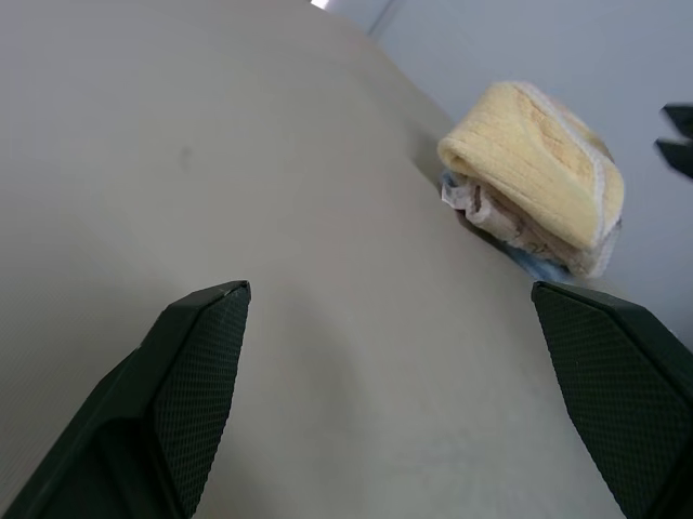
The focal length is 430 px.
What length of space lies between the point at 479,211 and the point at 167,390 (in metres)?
0.347

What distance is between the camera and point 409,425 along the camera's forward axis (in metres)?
0.168

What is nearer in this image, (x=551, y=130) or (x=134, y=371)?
(x=134, y=371)

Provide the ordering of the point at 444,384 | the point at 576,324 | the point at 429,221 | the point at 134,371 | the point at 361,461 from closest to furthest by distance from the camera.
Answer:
the point at 134,371, the point at 576,324, the point at 361,461, the point at 444,384, the point at 429,221

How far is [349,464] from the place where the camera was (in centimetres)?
13.7

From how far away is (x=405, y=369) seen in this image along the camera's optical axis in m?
0.190

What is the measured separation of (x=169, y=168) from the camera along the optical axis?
186mm

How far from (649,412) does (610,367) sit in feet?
0.034

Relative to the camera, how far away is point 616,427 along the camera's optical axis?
2.82 inches

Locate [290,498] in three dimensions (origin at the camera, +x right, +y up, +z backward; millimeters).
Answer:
(-15, -63, -112)

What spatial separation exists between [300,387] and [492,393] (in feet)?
0.397

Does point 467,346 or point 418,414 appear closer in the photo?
point 418,414

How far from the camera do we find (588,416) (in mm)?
80

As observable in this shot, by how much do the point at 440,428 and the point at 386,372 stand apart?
3.2 centimetres

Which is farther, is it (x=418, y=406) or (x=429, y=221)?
(x=429, y=221)

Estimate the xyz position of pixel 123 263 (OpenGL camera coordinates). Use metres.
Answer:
(-0.072, 0.000, -0.137)

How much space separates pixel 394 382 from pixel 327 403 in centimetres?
4.1

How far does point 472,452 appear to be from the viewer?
0.181 meters

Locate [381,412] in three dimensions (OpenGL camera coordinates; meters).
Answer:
(0.013, -0.058, -0.163)

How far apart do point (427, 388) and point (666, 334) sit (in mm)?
130

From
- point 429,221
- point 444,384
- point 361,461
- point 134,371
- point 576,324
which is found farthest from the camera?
point 429,221

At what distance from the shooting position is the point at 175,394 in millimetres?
64

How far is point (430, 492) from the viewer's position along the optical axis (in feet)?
0.497
